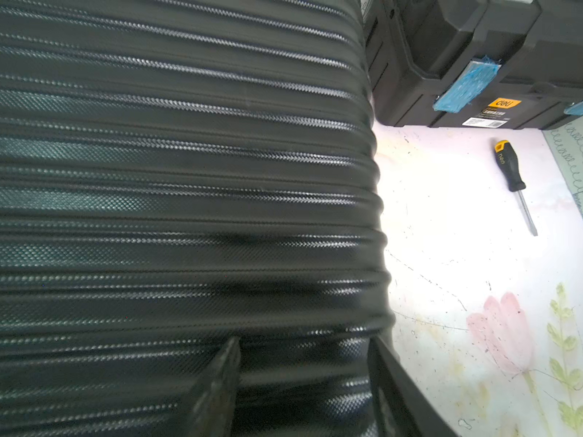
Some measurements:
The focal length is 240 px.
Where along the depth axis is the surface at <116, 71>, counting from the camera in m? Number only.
0.120
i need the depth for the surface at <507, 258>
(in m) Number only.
0.372
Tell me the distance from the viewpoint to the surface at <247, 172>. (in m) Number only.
0.121
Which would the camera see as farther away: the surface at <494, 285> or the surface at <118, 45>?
surface at <494, 285>
